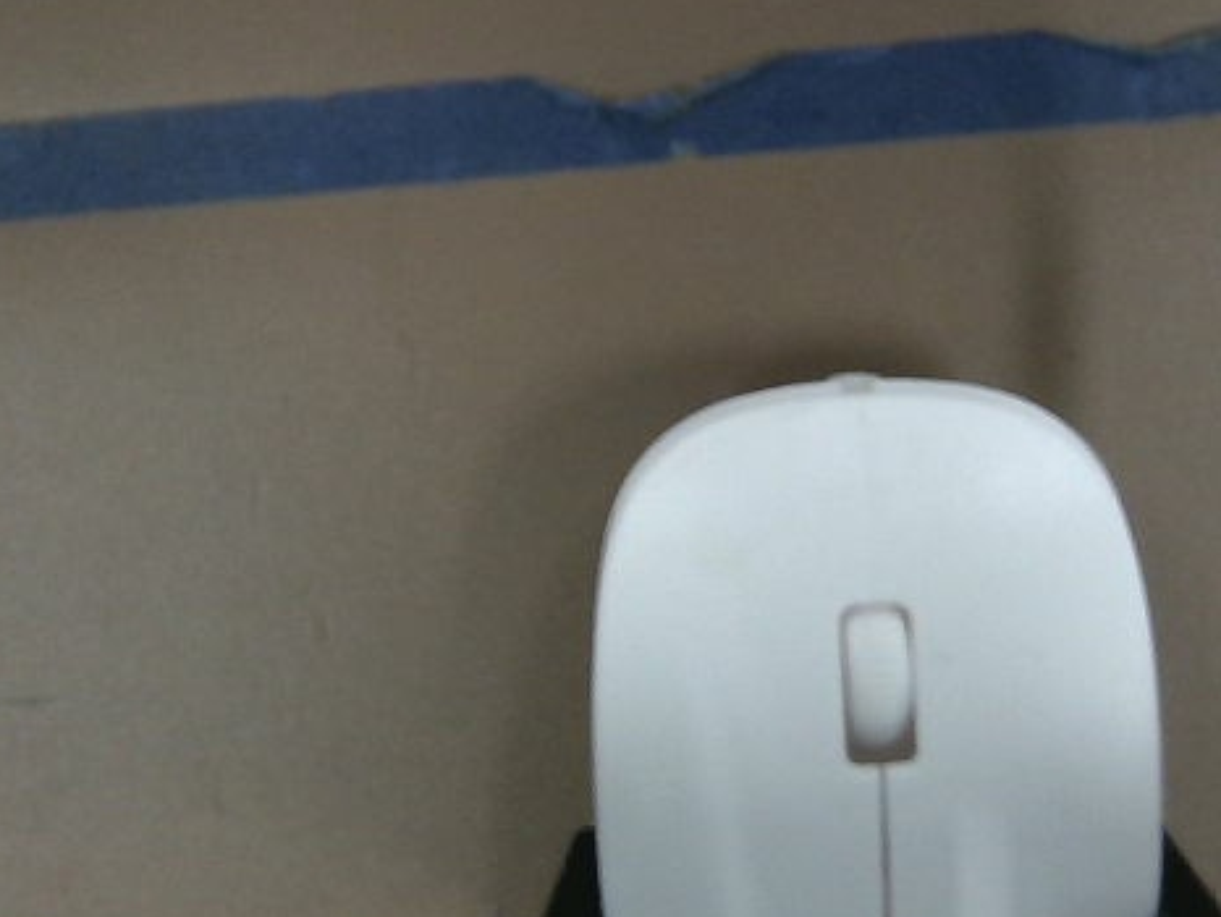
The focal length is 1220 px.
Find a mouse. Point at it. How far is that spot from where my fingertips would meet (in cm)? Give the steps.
Where the fingertips would meet: at (865, 886), depth ≈ 16.0 cm
Mouse: at (879, 716), depth ≈ 12.4 cm
Forward = object depth − fingertip depth = 12.4 − 16.0 = -3.6 cm
Right of the fingertips ≈ -0.1 cm
Down from the fingertips ≈ -3.0 cm
Straight-line distance = √(forward² + right² + down²) = √((-3.6)² + (-0.1)² + (-3.0)²) = 4.7 cm
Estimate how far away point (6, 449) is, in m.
0.140
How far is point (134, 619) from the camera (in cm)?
14.7
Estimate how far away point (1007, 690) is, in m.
0.125
